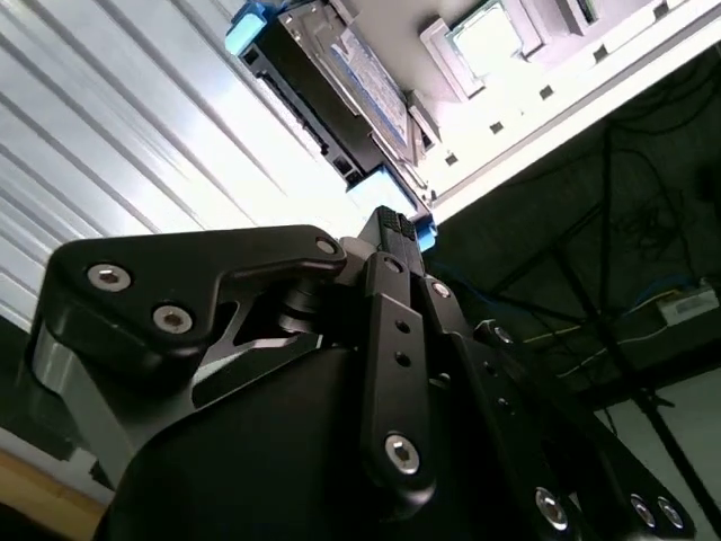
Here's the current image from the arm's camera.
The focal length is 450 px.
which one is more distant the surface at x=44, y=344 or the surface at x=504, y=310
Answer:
The surface at x=504, y=310.
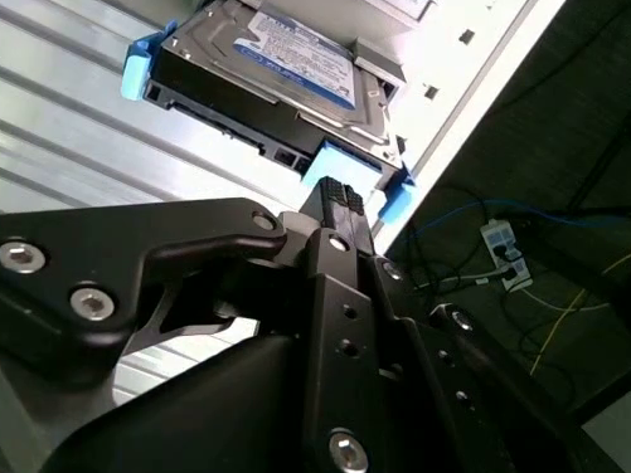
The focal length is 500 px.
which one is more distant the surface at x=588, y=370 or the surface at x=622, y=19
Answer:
The surface at x=588, y=370.
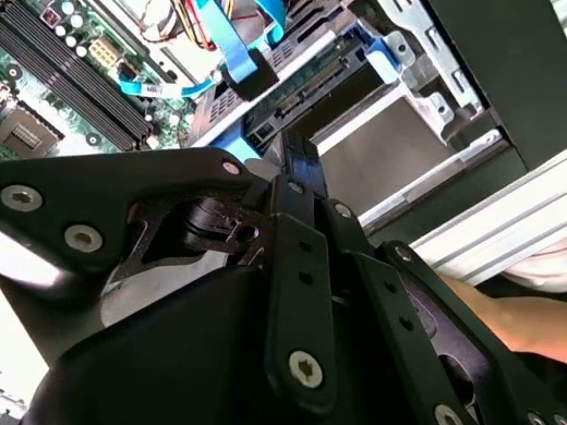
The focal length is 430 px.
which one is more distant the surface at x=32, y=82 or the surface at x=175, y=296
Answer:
The surface at x=32, y=82.
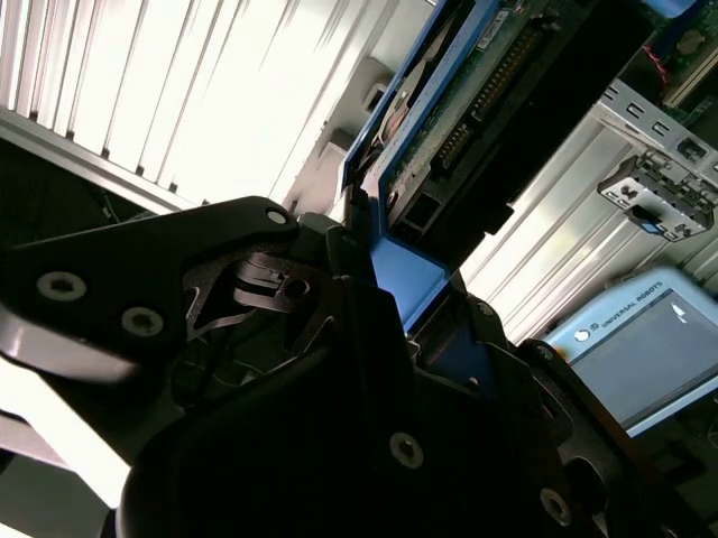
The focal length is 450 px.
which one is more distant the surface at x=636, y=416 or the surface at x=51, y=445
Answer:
The surface at x=636, y=416.
